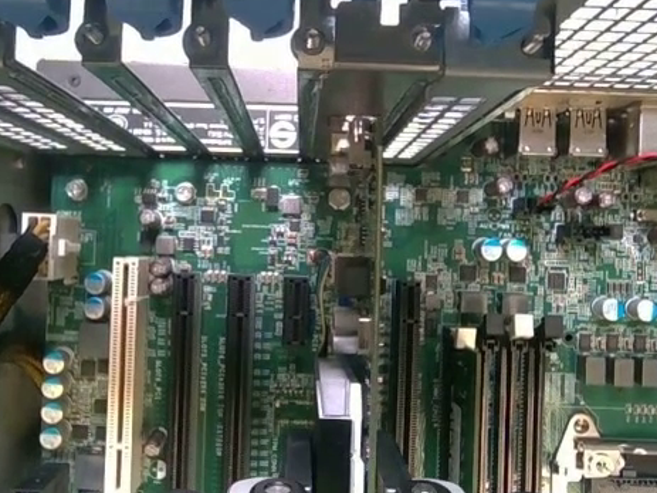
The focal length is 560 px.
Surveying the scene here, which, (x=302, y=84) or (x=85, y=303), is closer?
(x=302, y=84)

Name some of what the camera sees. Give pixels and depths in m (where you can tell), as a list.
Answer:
- thin green gpu card [351,313]
- green motherboard [254,242]: 0.211 m

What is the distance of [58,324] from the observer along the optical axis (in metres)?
0.21

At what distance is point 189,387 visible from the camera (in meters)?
0.21

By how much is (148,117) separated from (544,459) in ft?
0.61

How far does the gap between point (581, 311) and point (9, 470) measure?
0.721 ft

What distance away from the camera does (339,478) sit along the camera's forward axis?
0.14m

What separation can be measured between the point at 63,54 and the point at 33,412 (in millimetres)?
161

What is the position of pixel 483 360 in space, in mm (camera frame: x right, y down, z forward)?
(56, 41, 207)

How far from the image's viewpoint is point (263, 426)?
21.1 cm

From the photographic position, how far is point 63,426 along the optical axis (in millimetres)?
203

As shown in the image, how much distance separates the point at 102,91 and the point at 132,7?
0.139ft

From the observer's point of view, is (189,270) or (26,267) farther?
(189,270)

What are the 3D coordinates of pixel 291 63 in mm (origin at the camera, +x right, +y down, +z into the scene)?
(-7, -36, 108)

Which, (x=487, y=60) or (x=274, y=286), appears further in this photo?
(x=274, y=286)

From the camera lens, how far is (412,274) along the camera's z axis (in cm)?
21.4

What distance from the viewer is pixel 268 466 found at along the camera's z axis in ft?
0.69

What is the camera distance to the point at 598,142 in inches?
7.94
